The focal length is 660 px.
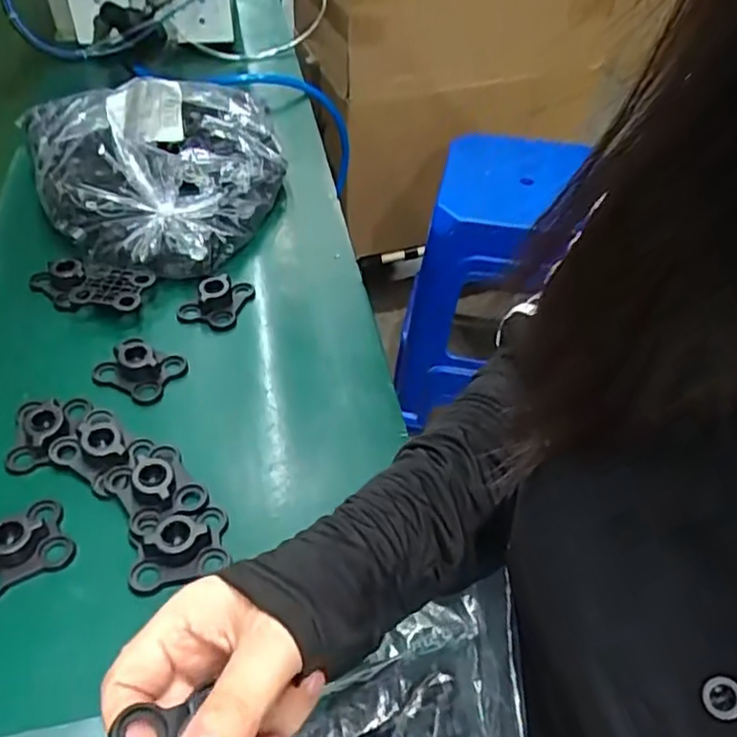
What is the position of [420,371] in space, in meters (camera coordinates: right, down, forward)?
(0.101, 0.006, 1.275)

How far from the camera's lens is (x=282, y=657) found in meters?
0.248

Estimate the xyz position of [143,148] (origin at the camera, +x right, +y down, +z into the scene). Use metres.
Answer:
(-0.199, -0.194, 0.584)

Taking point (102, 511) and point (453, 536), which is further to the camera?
point (102, 511)

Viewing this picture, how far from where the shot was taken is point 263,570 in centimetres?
27.9

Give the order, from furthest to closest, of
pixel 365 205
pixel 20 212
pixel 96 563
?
pixel 365 205, pixel 20 212, pixel 96 563

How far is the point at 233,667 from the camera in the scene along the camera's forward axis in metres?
0.244

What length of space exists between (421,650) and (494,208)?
893 millimetres

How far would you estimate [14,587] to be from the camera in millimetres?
392

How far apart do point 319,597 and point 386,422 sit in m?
0.244

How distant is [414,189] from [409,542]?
4.320 feet

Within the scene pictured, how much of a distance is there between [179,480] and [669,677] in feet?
1.045

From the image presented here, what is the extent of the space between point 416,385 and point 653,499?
3.542ft

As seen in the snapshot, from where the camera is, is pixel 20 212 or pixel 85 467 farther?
pixel 20 212

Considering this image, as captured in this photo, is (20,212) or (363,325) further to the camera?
(20,212)

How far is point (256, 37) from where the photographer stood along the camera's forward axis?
51.18 inches

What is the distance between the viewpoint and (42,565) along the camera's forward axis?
399 millimetres

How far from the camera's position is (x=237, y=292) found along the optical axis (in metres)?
0.572

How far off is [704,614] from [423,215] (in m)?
1.474

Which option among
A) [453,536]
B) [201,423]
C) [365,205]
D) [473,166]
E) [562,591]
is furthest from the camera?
[365,205]

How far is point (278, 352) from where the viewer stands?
526mm

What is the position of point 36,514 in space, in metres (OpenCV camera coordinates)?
(-0.210, 0.093, 0.421)

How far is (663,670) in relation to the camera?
8.32 inches
